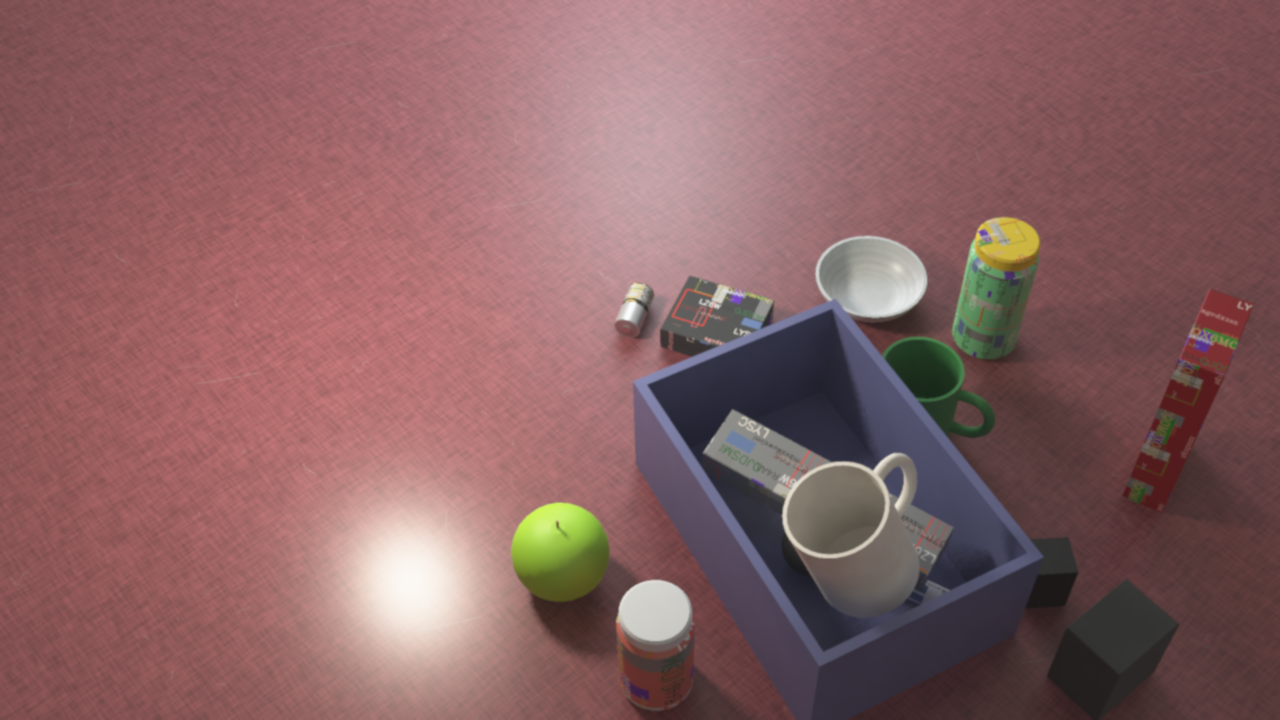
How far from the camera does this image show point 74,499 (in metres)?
1.32

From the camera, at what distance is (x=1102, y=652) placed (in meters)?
1.12

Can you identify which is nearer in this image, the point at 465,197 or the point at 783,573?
the point at 783,573

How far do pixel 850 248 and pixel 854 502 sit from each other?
1.300 ft

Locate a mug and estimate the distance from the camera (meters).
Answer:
(847,521), 1.165 meters

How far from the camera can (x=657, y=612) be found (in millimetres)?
1110

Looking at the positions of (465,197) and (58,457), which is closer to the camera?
(58,457)

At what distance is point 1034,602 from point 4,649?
2.814 feet

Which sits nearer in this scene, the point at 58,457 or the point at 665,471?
the point at 665,471

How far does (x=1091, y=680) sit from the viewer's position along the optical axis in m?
1.14

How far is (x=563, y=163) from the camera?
1588 millimetres

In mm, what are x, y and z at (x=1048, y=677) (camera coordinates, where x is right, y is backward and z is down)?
(330, -1190, 257)

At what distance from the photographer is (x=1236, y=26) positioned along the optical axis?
67.59 inches

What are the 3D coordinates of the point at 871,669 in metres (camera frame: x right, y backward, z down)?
(0.176, -1.121, 0.236)

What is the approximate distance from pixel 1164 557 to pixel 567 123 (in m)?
0.78

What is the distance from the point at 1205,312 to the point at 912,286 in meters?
0.32

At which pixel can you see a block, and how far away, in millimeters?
(1053, 573), 1191 millimeters

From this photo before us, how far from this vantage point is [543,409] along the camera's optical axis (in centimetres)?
137.5

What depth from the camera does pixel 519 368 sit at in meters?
1.41
